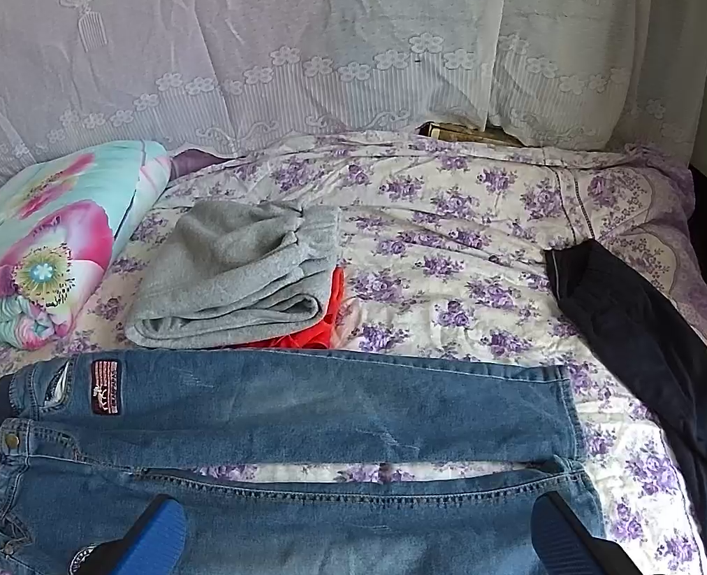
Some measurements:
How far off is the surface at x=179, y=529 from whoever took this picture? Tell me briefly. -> It's 9.7 cm away.
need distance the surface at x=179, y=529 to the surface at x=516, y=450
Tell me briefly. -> Just about 35.5 cm.
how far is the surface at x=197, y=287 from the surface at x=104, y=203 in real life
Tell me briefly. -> Close to 31.9 cm.
